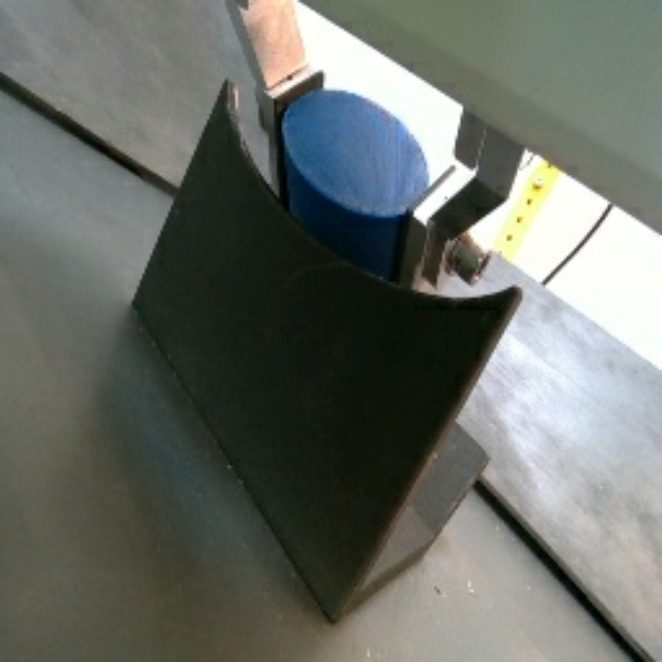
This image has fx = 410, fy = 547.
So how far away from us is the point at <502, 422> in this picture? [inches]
Its depth is about 13 in.
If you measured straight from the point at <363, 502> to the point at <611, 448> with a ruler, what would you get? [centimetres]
I get 30 cm.
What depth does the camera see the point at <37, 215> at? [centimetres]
The camera is 16 cm from the point at <37, 215>.
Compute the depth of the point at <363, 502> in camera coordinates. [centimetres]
About 10 cm.
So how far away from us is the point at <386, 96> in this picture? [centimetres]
That's 64 cm.
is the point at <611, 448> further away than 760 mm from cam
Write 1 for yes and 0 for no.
0
